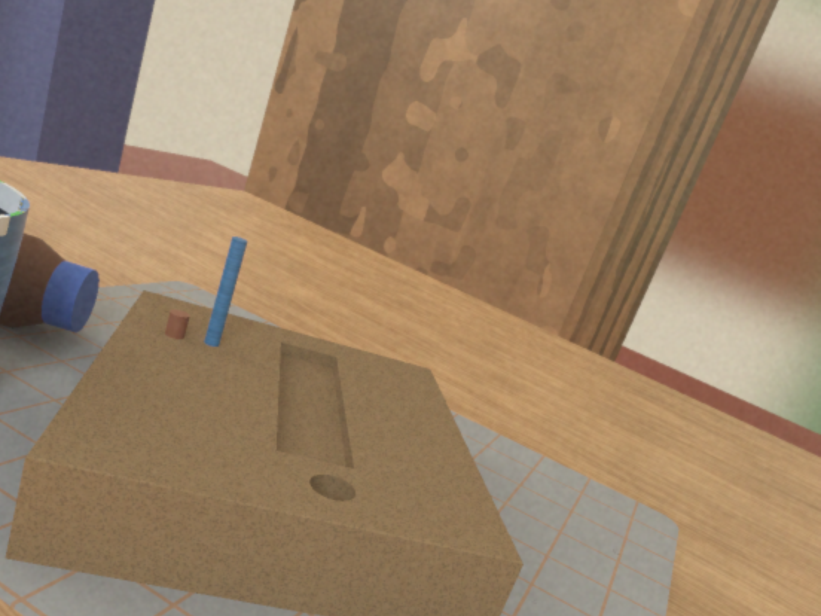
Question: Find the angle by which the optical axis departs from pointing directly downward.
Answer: about 77°

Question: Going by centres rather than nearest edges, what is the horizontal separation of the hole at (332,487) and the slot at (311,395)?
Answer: about 7 cm

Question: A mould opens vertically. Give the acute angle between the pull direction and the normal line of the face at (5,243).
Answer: about 87°

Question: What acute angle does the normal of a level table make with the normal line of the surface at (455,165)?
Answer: about 90°

